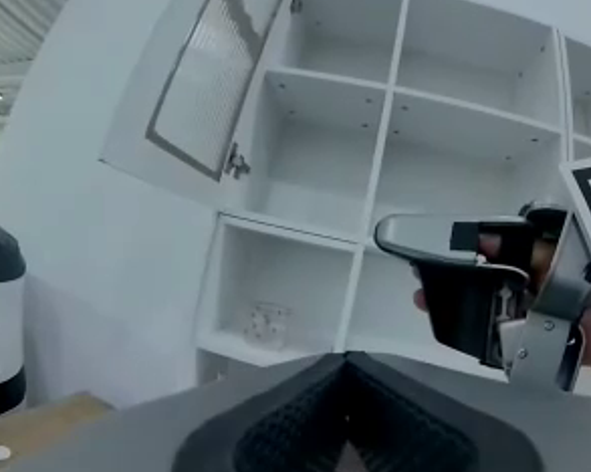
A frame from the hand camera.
Give the 3D distance separating point column 188, row 31 and point column 164, row 17. Give it in millimetres. Digits only. 47
Give the 3D distance separating point column 523, row 188 and point column 376, row 132. Give it in millimetres. Digits only. 408
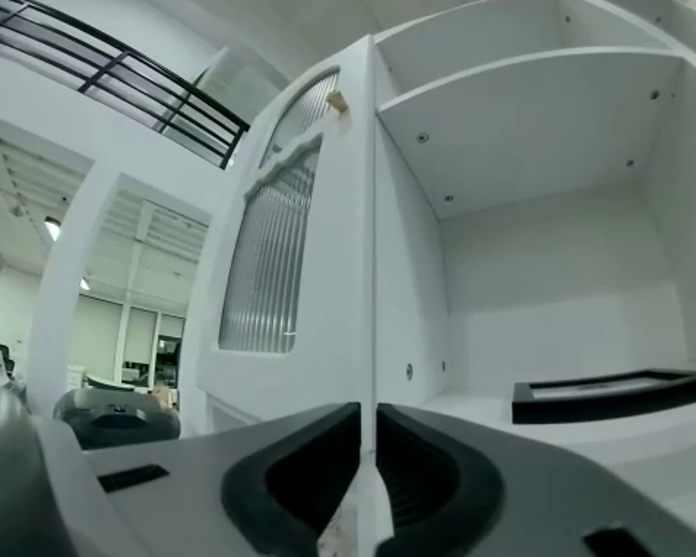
Give the 3D distance separating point column 315, row 265 and point column 396, row 119. Give it in millimetres. Digits only. 199
Give the 3D distance separating point column 418, row 174 and point column 297, row 122. Give it in millimetres. Digits only. 226
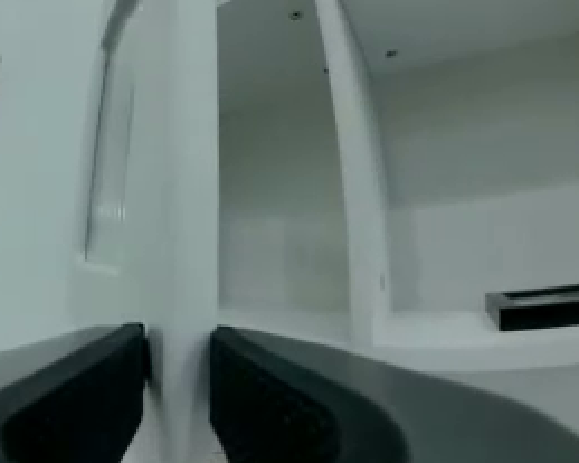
Give the 3D distance separating point column 327, row 220 and point column 437, row 287. Give it in millimetres. Digits only. 161
Give the 3D distance separating point column 229, row 211 and point column 249, row 186. Give it in millimetres. Digits only. 51
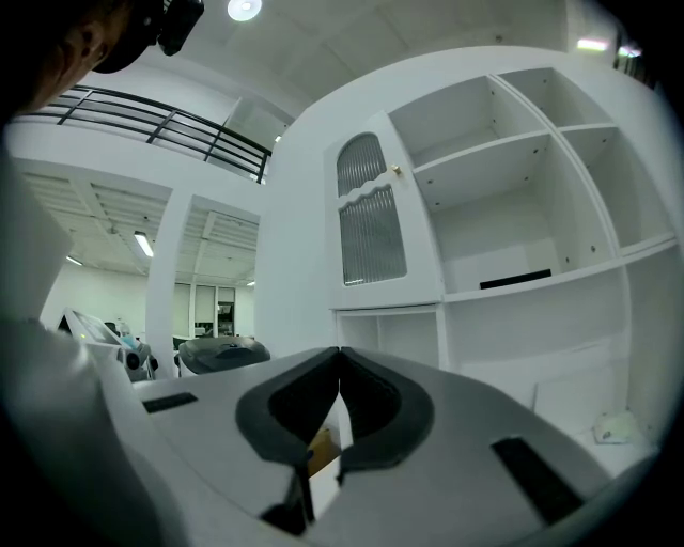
Give the 3D distance separating point column 462, row 233 and point column 239, row 332. Give it in millimetres. Digits only. 6533
Give the 3D distance separating point column 416, row 333 and point column 205, row 308. Give it in millimetres. Digits only. 6593
